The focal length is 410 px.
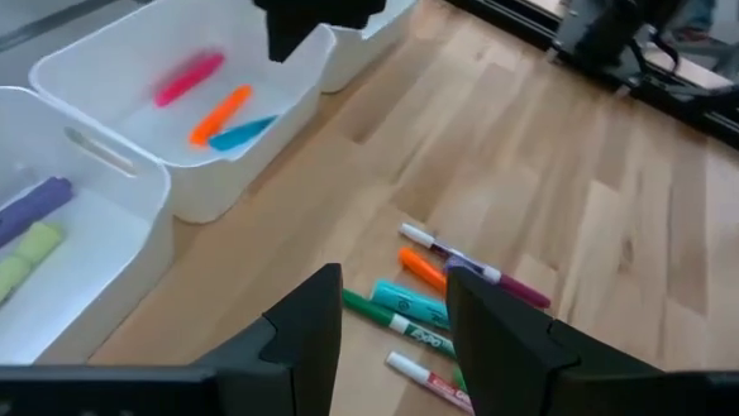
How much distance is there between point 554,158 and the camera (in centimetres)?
45.5

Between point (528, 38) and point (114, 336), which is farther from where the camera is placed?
point (528, 38)

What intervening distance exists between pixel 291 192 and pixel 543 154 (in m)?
0.282

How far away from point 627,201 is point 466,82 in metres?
0.223

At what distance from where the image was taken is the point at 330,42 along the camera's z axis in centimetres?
35.8

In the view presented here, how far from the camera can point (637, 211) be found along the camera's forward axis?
0.437 meters

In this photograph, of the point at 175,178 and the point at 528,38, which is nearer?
the point at 175,178

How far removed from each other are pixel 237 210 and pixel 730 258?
0.498 metres

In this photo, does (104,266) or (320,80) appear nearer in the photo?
(104,266)

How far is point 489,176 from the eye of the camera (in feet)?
1.371

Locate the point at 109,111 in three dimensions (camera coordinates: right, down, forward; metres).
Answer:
(-0.214, -0.079, 0.334)

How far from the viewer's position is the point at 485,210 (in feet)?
1.285

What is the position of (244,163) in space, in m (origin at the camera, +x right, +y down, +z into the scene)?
(-0.093, -0.033, 0.307)

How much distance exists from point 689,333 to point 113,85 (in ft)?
1.751

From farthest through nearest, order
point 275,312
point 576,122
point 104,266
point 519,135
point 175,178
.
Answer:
point 576,122 > point 519,135 > point 104,266 > point 175,178 > point 275,312

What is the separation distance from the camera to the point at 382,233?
1.152 feet

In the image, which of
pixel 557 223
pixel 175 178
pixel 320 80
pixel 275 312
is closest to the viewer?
pixel 275 312

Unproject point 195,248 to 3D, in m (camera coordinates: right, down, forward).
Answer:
(-0.131, 0.031, 0.306)

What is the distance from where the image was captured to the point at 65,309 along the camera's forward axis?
26.0 centimetres

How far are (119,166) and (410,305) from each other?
22.2 centimetres

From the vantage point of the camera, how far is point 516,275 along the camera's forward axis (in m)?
0.358

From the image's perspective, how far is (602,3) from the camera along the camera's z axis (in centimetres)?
53.1

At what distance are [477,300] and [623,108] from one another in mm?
574
